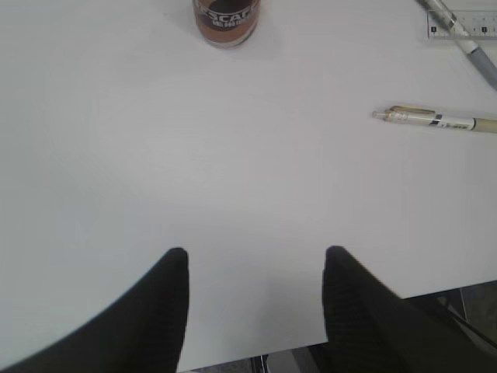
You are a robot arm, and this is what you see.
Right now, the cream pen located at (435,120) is 30.8 centimetres from the gripper tips.
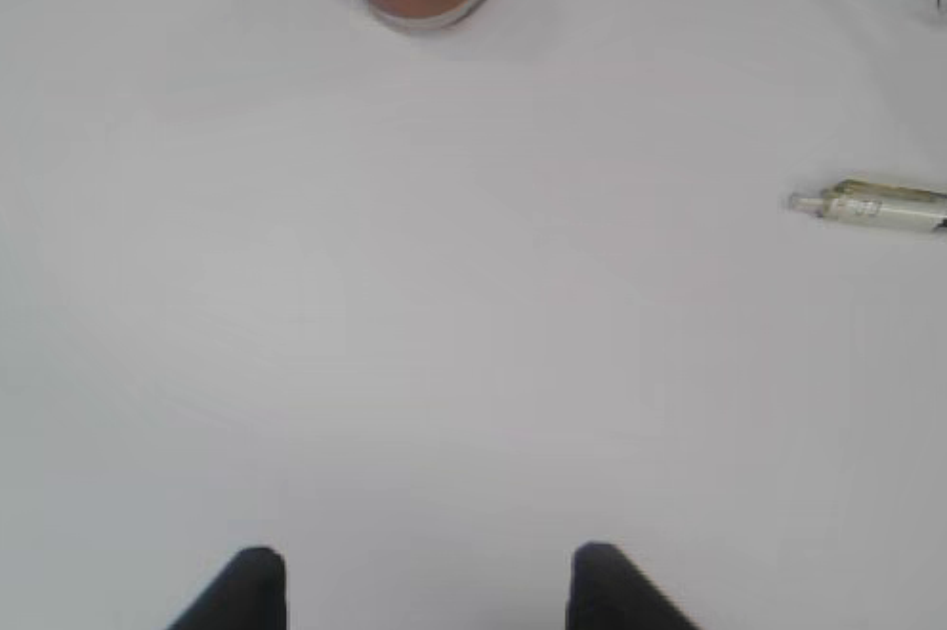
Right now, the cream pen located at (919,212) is 30.6 centimetres from the gripper tips.
